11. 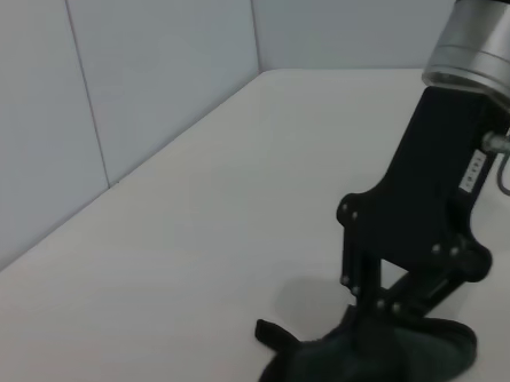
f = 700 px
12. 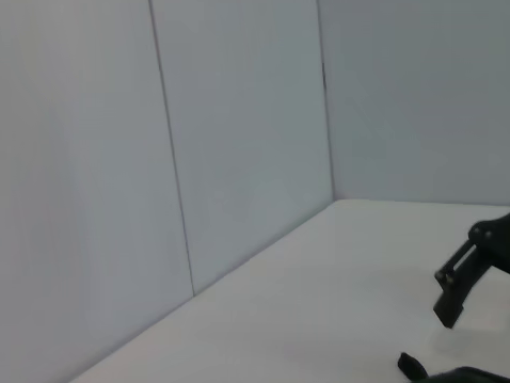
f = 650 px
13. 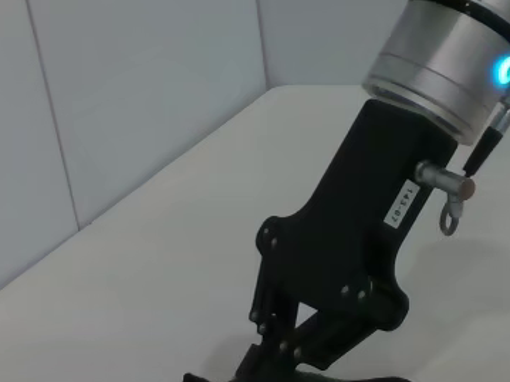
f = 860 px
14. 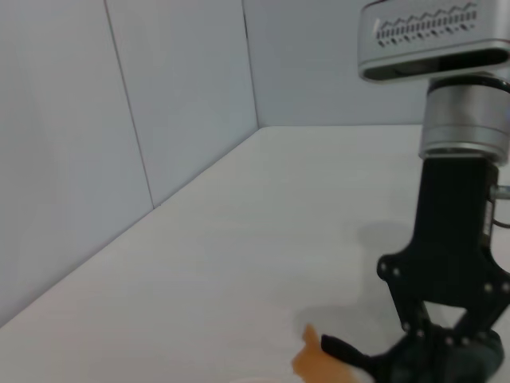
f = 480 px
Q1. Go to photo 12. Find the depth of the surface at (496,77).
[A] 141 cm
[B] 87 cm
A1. [B]

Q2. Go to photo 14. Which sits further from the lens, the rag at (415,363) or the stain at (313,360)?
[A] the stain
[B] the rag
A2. [A]

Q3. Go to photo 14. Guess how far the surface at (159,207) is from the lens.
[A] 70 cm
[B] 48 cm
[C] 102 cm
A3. [A]

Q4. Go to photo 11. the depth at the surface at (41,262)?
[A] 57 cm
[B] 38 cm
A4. [A]

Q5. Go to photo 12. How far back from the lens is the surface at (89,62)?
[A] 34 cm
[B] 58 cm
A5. [B]

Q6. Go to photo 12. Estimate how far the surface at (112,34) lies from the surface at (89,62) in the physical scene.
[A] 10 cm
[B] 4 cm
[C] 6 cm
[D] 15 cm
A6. [B]

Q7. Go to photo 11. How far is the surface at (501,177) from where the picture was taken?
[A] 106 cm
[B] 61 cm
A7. [B]

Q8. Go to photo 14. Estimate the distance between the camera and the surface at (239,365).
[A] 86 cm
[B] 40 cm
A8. [B]

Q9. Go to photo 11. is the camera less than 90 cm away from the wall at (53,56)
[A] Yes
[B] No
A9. [A]

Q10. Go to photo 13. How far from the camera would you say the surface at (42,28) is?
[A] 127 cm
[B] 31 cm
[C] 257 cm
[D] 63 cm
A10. [D]

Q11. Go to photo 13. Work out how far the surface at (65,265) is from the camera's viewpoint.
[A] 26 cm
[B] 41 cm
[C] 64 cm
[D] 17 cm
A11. [C]

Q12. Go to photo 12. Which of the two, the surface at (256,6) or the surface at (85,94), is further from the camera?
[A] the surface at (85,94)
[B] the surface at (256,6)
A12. [B]

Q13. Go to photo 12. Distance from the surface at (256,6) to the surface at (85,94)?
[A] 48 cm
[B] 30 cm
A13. [B]

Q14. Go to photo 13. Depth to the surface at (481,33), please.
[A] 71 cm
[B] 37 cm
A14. [B]

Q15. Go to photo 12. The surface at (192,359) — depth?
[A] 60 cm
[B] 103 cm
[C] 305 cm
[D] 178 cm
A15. [A]

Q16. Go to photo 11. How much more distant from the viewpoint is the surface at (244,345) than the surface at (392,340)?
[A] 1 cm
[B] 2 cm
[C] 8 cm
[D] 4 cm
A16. [C]

